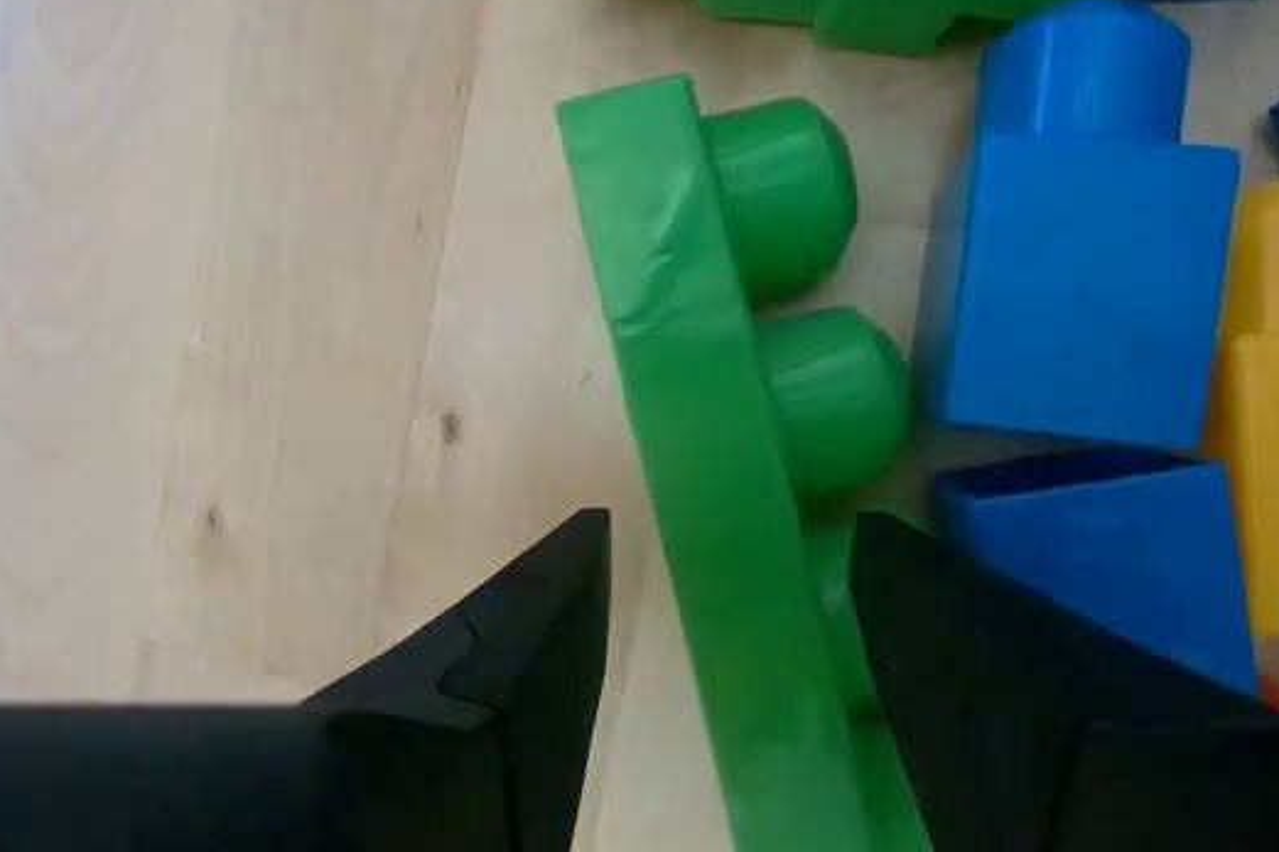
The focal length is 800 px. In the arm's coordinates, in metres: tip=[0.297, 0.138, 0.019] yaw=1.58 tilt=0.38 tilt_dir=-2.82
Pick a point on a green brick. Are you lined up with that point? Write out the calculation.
Green brick: at (720, 499)
Going straight down, the gripper lands at: (740, 556)
Error right in the image ≈ -0.002 m
Error up in the image ≈ 0.009 m
Image right, in the arm's axes = (cos(yaw), sin(yaw)) = (cos(1.58), sin(1.58)) = (-0.009, 1.000)
Image up, in the arm's axes = (-sin(yaw), cos(yaw)) = (-1.000, -0.009)
Move = error right × image right + error up × image up = -0.002 × (-0.009, 1.000) + 0.009 × (-1.000, -0.009) = (-0.009, -0.002) m
Goal = tip + move = (0.297, 0.138) + (-0.009, -0.002) = (0.288, 0.136) m
Distance to move = √((-0.009)² + (-0.002)²) = 0.009 m
Lined up (within 0.02 m)? 0.009 < 0.02, so yes
